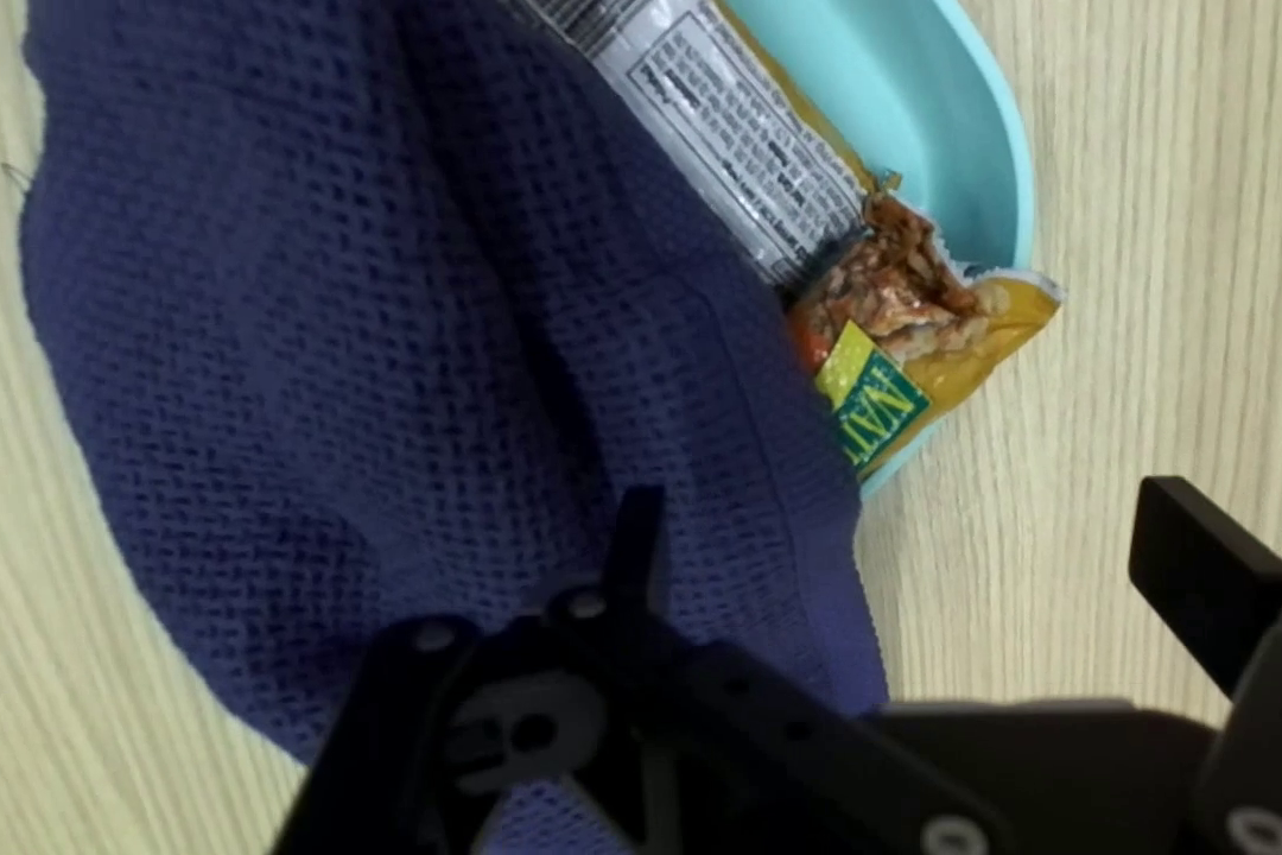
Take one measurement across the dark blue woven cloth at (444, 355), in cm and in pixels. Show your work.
Actual span ≈ 14.7 cm
Opposite edges: (59, 390), (781, 325)
Span in pixels = √((781 - 59)² + (390 - 325)²) = 725 px
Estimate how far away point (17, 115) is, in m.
0.205
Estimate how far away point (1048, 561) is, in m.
0.252
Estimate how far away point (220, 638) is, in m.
0.176
